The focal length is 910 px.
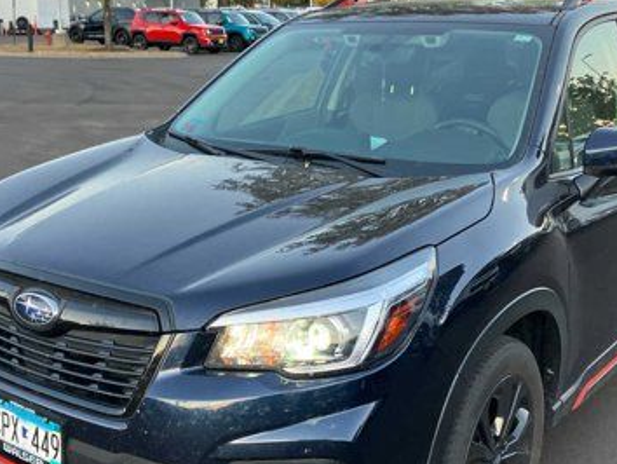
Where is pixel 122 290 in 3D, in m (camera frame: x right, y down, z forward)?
(-0.49, 0.15, 2.37)

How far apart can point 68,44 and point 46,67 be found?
51.9 feet

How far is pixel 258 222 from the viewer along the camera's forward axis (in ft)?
8.81

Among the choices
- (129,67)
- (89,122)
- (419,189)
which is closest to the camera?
(419,189)

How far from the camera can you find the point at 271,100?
4.00 metres

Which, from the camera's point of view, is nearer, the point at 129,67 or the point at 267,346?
the point at 267,346

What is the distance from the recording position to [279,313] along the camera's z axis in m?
2.31

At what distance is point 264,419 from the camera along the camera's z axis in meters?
2.28

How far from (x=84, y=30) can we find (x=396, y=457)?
4026cm

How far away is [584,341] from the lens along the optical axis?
3.36 m

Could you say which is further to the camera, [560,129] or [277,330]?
[560,129]

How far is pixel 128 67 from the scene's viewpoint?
26021 millimetres

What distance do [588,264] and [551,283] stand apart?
36cm

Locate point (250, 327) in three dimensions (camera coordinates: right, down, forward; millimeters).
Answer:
(-150, 242, 2320)

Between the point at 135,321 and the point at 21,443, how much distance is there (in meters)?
0.56

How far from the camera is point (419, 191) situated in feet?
9.57

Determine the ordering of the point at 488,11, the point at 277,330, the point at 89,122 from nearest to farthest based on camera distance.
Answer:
1. the point at 277,330
2. the point at 488,11
3. the point at 89,122

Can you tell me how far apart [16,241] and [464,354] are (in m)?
1.36

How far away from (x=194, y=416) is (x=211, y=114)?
1966mm

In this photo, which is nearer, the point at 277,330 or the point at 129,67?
the point at 277,330

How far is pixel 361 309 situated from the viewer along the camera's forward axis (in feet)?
7.69

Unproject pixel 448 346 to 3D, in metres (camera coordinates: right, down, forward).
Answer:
(0.38, 0.31, 2.49)

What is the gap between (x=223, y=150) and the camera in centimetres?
355
